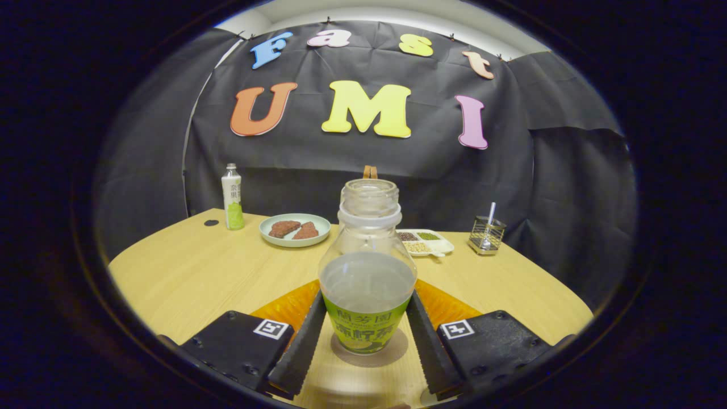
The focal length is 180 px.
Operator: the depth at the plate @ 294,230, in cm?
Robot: It's about 49.4 cm away.
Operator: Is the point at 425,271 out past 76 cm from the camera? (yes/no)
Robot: no
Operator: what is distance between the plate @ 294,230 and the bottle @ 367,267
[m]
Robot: The distance is about 0.448 m.
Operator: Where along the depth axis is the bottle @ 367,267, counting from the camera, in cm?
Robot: Close to 10.0 cm.
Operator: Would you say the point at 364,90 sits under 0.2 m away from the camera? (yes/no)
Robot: no
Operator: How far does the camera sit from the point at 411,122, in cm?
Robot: Looks like 63.0 cm.
